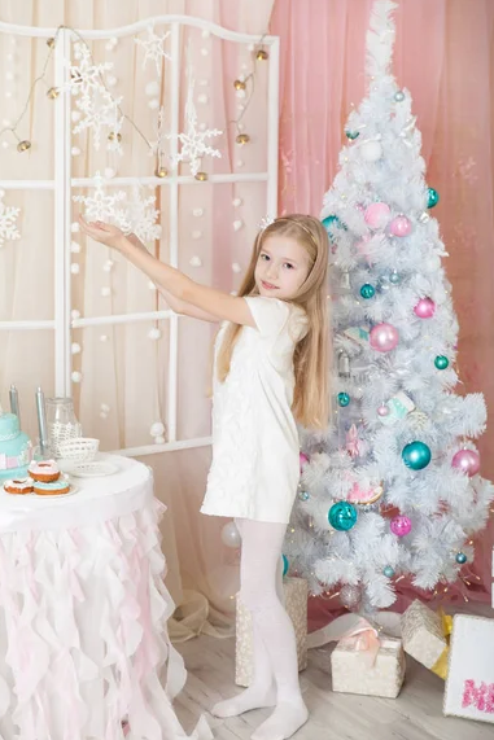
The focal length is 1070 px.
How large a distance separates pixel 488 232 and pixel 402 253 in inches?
36.5

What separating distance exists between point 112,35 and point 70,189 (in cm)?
46

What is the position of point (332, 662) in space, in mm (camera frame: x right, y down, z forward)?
(245, 840, 3063)

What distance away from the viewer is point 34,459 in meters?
2.74

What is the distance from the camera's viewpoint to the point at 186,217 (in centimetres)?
333

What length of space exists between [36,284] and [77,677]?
3.79ft

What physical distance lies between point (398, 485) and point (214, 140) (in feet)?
3.99

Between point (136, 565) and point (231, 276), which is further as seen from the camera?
point (231, 276)

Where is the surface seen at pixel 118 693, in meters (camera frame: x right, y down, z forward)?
(-0.30, 0.76, 2.51)

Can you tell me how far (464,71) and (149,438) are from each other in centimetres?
175

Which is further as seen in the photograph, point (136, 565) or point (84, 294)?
point (84, 294)

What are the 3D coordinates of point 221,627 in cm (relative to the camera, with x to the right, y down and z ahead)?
(-8, 84, 348)

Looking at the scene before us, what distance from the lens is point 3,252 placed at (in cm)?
300

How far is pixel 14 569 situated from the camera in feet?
7.70

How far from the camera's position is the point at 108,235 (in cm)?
258

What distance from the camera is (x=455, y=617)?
2.91 metres

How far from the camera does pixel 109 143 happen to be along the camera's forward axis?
308 cm

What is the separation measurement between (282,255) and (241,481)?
58 centimetres

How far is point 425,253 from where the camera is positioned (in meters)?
3.07

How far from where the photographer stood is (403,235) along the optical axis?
3044 mm
